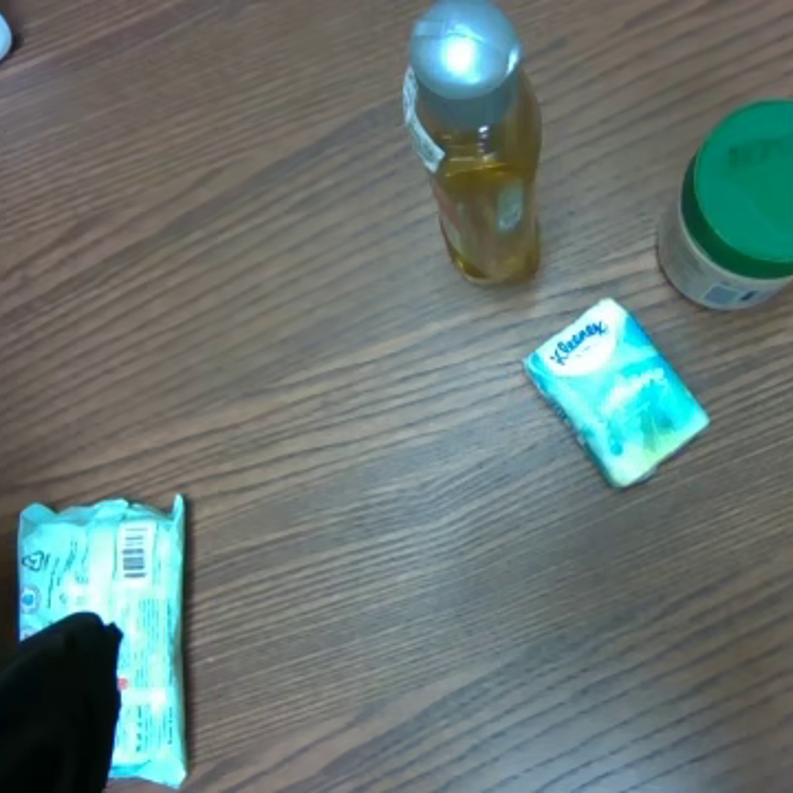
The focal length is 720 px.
**Question:** Nearest to the fingers out of the bottle at column 468, row 95 and the green-lidded jar at column 767, row 210?
**Answer:** The nearer one: the bottle.

**Question:** Find: distance between gripper tips and the teal tissue pack at column 604, row 377.
**Answer:** About 23.6 cm straight-line.

